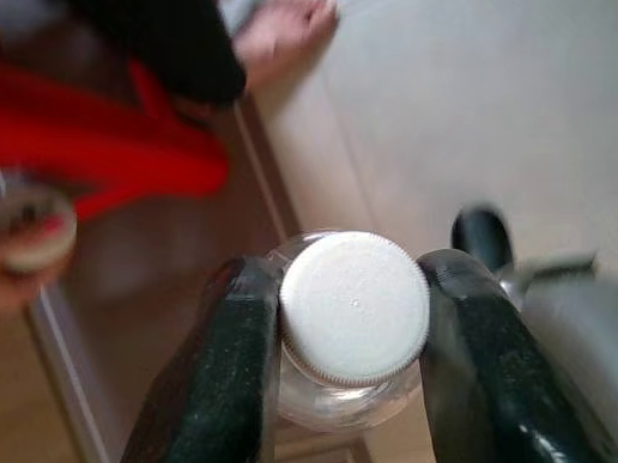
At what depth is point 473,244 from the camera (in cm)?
60.6

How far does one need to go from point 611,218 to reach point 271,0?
1.705ft

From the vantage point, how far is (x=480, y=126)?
617 millimetres

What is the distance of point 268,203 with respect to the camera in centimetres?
67.9

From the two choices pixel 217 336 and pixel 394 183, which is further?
pixel 394 183

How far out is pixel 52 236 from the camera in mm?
356

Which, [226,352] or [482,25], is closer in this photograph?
[226,352]

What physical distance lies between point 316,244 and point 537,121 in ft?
1.968

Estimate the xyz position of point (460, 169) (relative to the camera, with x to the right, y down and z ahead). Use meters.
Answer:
(0.194, -0.080, 0.627)

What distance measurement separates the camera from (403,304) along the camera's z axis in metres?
0.083

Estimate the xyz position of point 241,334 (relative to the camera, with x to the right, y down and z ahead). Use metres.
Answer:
(-0.009, 0.014, 0.067)

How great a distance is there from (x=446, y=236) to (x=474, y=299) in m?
0.581

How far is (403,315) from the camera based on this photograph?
8.2cm

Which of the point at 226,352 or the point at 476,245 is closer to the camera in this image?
the point at 226,352

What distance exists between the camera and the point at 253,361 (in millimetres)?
62

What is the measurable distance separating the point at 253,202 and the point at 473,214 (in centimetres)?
29.6

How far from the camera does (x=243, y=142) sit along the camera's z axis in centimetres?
68.4

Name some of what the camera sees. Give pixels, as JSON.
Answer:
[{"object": "red stool", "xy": [61, 140]}, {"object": "clear bottle", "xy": [355, 321]}]
